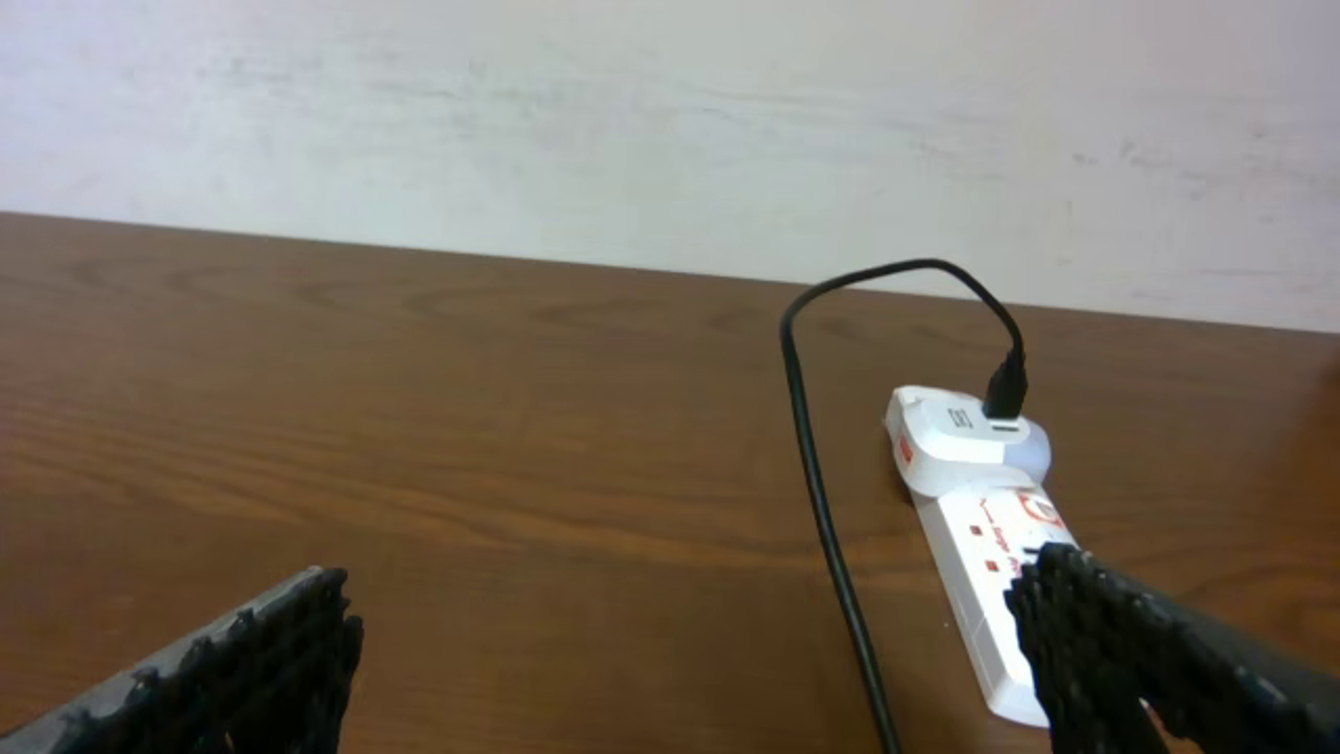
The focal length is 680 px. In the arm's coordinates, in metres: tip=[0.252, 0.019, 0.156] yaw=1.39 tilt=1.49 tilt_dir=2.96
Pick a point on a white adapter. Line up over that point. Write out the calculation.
White adapter: at (974, 459)
Spot straight below the gripper: below the image
Offset right in the image: about 0.154 m
Offset up in the image: about 0.198 m
Image right, in the arm's axes = (cos(yaw), sin(yaw)) = (cos(1.39), sin(1.39)) = (0.180, 0.984)
Image up, in the arm's axes = (-sin(yaw), cos(yaw)) = (-0.984, 0.180)
Move = offset right * image right + offset up * image up = 0.154 * (0.180, 0.984) + 0.198 * (-0.984, 0.180) = (-0.167, 0.187) m
Target = tip + move = (0.252, 0.019) + (-0.167, 0.187) = (0.085, 0.206) m
Length of the move = sqrt((-0.167)^2 + 0.187^2) = 0.251 m
Lined up before the move (within 0.02 m)? 0.251 >= 0.02, so no
